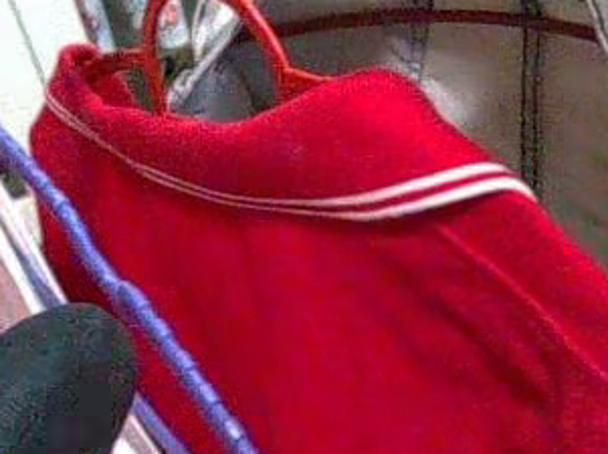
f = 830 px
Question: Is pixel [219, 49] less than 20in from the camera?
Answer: Yes.

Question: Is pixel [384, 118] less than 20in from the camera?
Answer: Yes.

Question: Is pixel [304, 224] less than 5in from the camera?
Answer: No.

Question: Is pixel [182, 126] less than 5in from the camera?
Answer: No.

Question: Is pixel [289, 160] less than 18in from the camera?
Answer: Yes.

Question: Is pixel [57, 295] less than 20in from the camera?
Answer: Yes.

